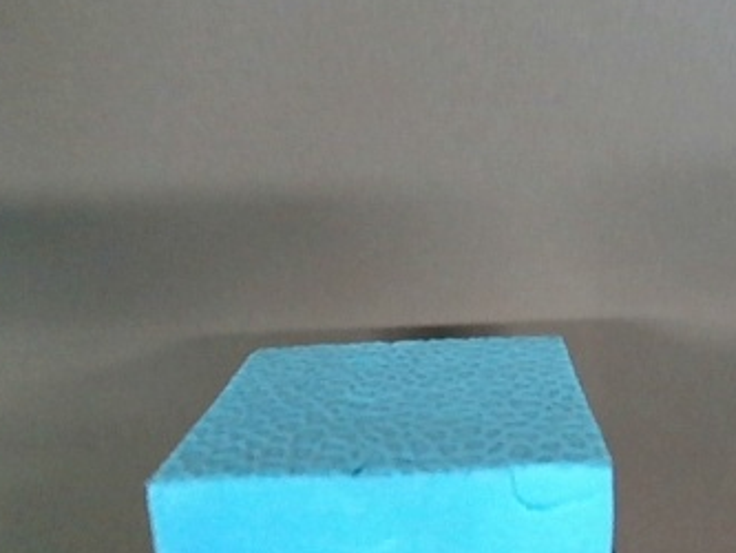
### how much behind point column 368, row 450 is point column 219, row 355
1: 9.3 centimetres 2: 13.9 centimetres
1

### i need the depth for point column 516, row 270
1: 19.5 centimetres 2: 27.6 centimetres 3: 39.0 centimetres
1

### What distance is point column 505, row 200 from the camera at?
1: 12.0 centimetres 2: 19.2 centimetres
2

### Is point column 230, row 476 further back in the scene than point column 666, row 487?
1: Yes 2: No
2

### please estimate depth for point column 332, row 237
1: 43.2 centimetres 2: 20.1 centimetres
2

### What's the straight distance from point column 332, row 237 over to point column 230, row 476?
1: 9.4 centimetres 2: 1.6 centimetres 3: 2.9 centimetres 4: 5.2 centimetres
1

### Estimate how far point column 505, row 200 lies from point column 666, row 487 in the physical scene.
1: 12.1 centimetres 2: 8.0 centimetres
2

